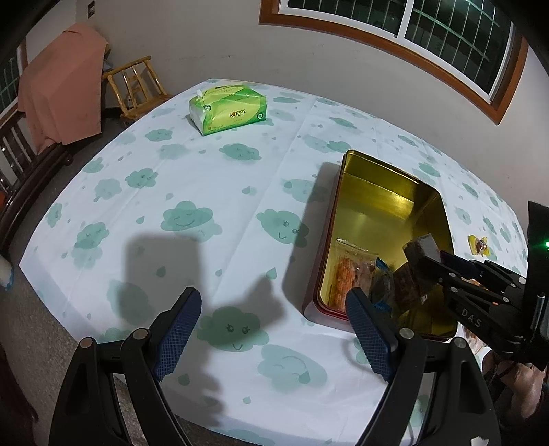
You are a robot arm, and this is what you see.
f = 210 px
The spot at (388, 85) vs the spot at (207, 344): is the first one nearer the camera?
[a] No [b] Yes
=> a
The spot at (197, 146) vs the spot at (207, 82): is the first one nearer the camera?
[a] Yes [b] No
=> a
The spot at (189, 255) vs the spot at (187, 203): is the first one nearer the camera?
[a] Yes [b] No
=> a
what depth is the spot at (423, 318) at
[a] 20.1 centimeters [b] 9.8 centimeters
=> a
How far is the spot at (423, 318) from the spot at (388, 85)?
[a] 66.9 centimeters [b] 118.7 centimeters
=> b
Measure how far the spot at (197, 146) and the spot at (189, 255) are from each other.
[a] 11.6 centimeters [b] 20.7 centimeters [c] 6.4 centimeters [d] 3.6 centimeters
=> b
